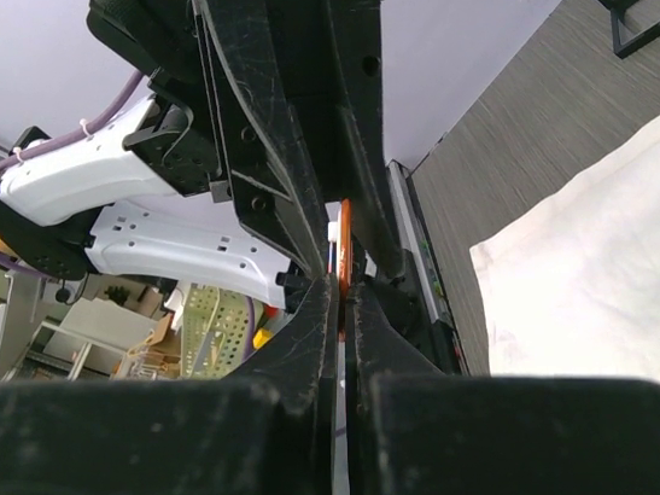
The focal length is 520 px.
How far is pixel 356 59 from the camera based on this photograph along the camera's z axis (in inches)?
7.59

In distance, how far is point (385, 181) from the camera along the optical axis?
179 millimetres

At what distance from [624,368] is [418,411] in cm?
35.0

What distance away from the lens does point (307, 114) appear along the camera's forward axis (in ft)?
0.65

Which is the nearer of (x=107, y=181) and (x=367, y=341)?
(x=367, y=341)

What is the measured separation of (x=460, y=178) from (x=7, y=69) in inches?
23.71

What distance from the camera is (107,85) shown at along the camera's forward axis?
2.303 feet

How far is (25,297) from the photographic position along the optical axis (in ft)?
2.55

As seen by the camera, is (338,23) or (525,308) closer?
(338,23)

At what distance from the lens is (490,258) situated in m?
0.49

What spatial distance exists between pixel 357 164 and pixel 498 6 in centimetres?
58.4

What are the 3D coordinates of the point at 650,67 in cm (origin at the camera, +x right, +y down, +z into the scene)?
(26.9, -15.1, 41.8)

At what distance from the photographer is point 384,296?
53.6 centimetres

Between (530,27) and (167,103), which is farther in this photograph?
(530,27)

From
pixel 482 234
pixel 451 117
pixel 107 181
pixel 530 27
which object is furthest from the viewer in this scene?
pixel 451 117

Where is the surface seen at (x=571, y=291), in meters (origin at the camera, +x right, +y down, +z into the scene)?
(0.184, 0.033, 0.389)

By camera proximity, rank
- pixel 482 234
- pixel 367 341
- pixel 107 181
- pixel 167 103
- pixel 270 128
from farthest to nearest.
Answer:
1. pixel 482 234
2. pixel 107 181
3. pixel 167 103
4. pixel 270 128
5. pixel 367 341

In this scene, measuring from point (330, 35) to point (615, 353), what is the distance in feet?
0.91

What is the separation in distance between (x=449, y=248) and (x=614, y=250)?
0.21 m

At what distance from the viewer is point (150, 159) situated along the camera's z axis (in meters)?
0.36

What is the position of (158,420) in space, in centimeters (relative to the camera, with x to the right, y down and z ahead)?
(-1.1, 1.1, 3.3)

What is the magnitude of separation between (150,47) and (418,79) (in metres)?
0.51

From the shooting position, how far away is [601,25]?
1.630 feet
